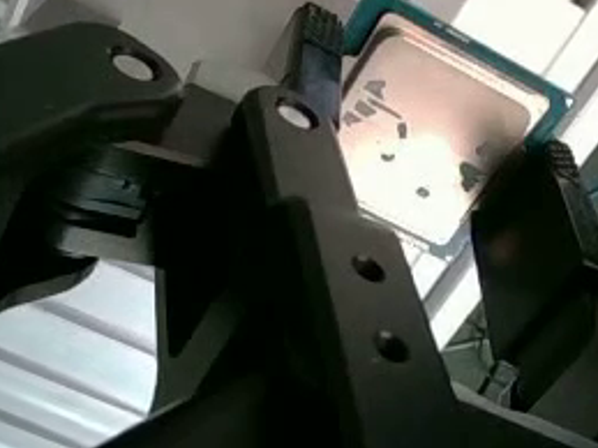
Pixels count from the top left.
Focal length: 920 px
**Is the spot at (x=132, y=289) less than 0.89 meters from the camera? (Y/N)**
Y

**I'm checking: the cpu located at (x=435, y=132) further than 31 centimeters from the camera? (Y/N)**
N

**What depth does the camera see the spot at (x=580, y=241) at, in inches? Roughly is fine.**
Approximately 5 inches

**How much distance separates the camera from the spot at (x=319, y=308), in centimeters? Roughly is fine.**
Approximately 8 centimeters

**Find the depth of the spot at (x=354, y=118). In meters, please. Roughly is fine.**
Approximately 0.14 meters

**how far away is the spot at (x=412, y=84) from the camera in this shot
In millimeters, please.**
Approximately 141 millimeters

